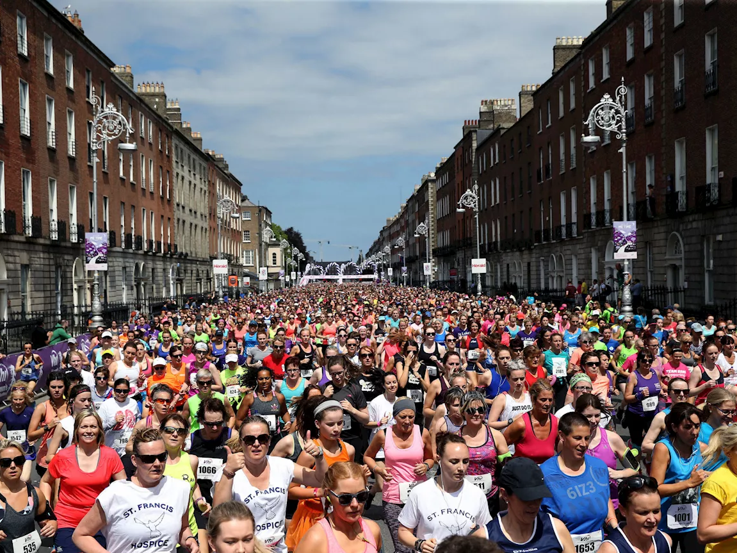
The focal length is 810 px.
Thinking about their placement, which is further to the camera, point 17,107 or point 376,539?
point 17,107

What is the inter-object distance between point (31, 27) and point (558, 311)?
22.6 meters

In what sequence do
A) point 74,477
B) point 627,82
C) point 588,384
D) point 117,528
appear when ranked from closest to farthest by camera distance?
point 117,528 → point 74,477 → point 588,384 → point 627,82

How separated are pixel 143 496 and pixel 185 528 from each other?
371 millimetres

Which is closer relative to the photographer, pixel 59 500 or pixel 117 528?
pixel 117 528

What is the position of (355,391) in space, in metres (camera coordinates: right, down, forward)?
(-0.14, 1.25, 8.77)

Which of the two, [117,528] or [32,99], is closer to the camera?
[117,528]

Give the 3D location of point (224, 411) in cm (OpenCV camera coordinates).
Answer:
(-125, 117, 703)

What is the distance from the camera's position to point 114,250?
43523 millimetres

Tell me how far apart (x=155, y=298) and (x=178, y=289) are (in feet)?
32.8

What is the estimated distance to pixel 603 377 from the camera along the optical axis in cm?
1011

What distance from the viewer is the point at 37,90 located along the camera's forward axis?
31.8 m

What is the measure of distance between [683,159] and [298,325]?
18327 millimetres

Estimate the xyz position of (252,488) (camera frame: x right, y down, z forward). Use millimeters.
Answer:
(-767, 1403, 5349)

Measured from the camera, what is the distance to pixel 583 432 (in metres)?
5.20

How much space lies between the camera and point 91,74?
39586mm

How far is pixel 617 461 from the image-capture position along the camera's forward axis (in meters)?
6.33

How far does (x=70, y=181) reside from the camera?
35468 mm

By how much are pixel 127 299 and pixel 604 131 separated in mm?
27347

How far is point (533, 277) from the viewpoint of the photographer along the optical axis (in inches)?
2071

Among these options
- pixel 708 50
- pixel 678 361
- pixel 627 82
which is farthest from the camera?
pixel 627 82

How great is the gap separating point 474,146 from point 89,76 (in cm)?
4131

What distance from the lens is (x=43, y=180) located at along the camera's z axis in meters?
32.3
